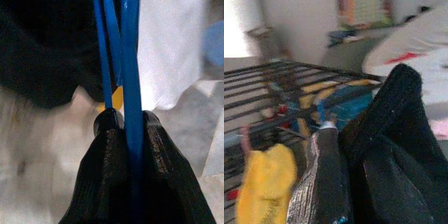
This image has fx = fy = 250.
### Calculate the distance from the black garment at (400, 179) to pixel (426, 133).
4.2 centimeters

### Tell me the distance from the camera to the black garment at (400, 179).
6.4 centimeters

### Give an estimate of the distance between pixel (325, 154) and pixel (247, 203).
43.6 centimeters

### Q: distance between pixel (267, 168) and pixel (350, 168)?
44.1 centimeters

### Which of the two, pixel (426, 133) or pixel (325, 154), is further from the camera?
pixel (426, 133)

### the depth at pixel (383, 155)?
7.0 centimeters

